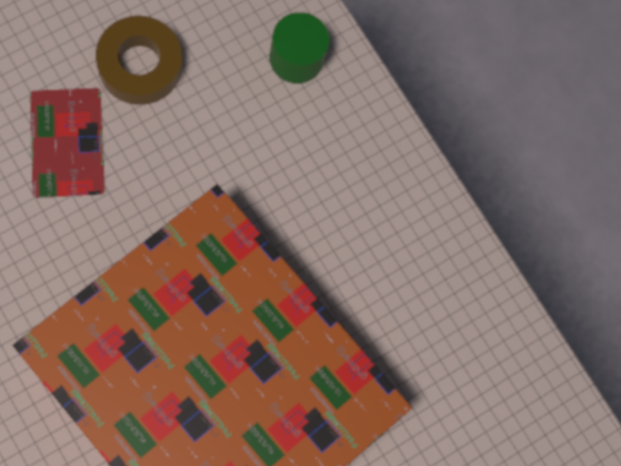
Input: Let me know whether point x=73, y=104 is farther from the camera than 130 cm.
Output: nope
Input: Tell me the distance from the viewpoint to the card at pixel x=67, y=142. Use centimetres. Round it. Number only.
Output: 79
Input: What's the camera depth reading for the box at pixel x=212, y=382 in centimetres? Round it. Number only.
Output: 69
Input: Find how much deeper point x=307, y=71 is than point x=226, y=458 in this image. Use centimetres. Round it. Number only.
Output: 12
